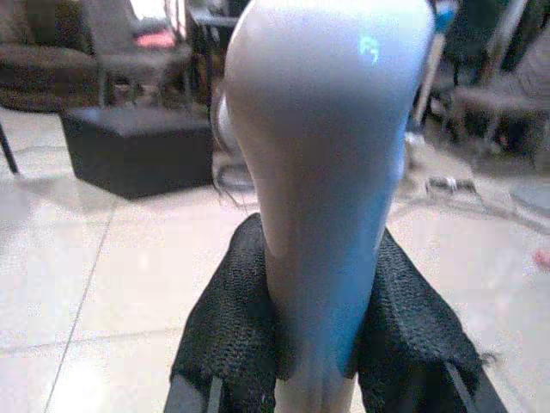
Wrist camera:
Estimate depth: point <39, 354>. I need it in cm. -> Roughly 79.1 cm.
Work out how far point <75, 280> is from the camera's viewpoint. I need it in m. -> It's about 0.976 m away.
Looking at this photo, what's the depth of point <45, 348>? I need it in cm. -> Approximately 80.2 cm.
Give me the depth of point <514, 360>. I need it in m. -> Estimated at 0.872 m.
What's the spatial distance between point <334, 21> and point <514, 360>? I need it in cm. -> Roughly 108.3 cm.
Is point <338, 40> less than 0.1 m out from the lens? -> Yes
